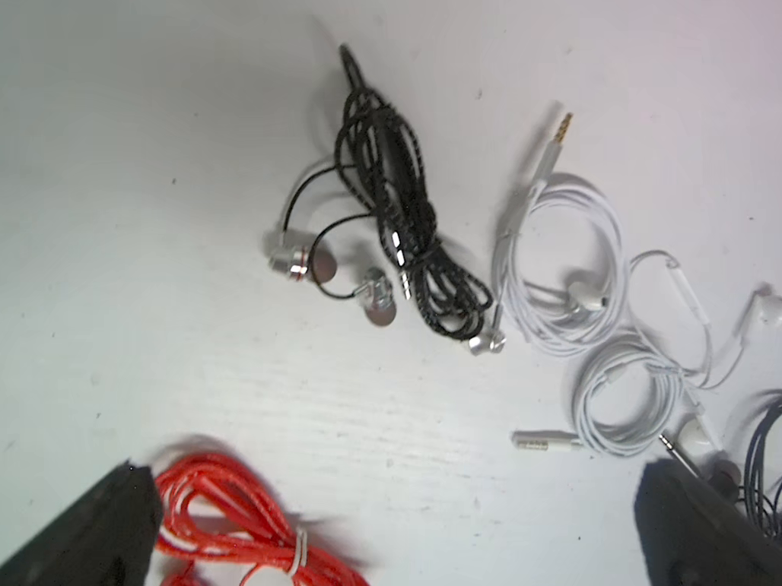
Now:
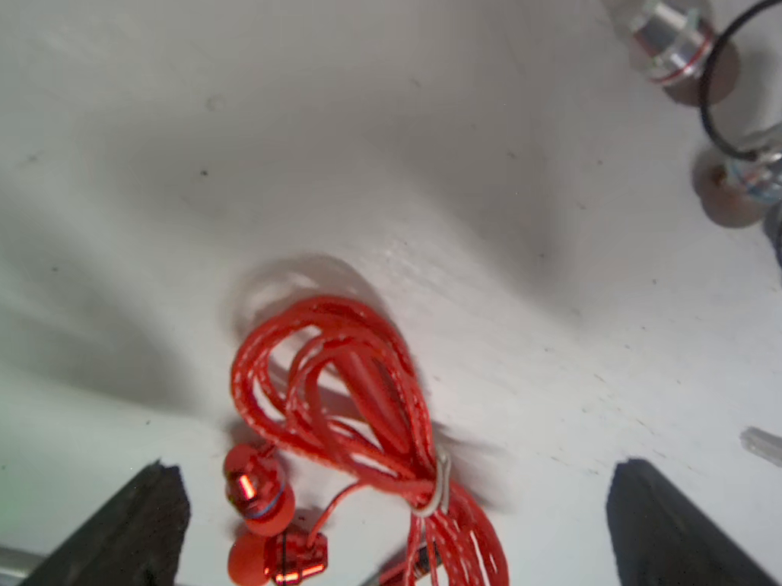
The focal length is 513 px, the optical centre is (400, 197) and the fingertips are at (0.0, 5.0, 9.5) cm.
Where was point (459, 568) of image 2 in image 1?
out of view
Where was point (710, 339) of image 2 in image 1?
[438, 386]
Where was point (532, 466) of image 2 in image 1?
[377, 520]
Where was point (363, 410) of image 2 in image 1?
[234, 520]
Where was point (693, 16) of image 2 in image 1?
[292, 249]
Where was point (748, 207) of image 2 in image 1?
[382, 313]
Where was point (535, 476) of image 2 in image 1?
[383, 527]
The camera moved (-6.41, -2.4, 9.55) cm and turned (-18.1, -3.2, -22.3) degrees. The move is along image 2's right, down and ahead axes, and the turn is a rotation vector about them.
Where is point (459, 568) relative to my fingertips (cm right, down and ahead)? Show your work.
Match in image 1: out of view, so can't triangulate
Estimated depth: about 12.4 cm
Right of the camera: about 1.4 cm
Down from the camera: about 8.4 cm
From the fingertips = (right, down, depth) - fingertips = (1.4, 8.4, 12.4) - (0.0, 5.0, 9.5) = (1.4, 3.4, 2.9) cm
Would the fingertips close on that exact spot? no
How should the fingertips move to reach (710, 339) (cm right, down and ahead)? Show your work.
Match in image 1: (438, 386)
Lens distortion: small
Corrected for the turn = (438, 386) rotated by (18.1, 3.2, 22.3) degrees = (423, 226)
Disparity in x = 423 - 710 = -287 px
Pixels from centre = 423 - 400 = 23 px
Depth = (focal length * move right - pixels from centre * move ahead) / disparity = (513 * (-6.41) - 23 * 9.55) / (-287) = (-3288.33 - 219.65) / (-287) = -3507.98 / (-287) = 12.2 cm
Right of the camera: about 7.4 cm
Down from the camera: about 3.2 cm
From the fingertips = (right, down, depth) - fingertips = (7.4, 3.2, 12.2) - (0.0, 5.0, 9.5) = (7.4, -1.8, 2.7) cm
Would the fingertips close on that exact spot? no
